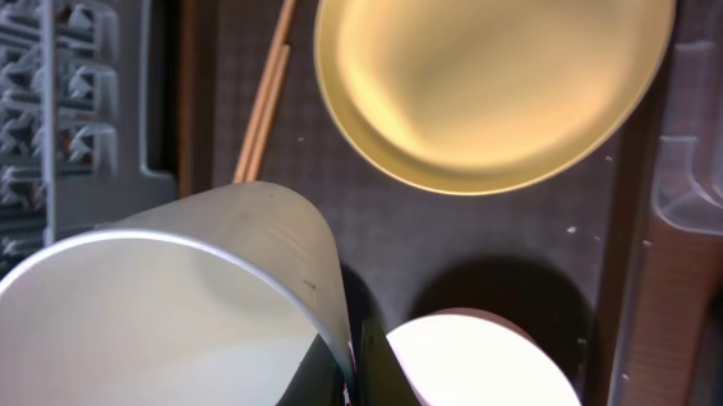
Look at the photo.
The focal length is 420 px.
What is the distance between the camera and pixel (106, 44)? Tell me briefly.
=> 0.276 metres from the camera.
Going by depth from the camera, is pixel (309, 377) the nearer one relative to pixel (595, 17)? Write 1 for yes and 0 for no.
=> 1
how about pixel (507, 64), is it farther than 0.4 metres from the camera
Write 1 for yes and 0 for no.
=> 0
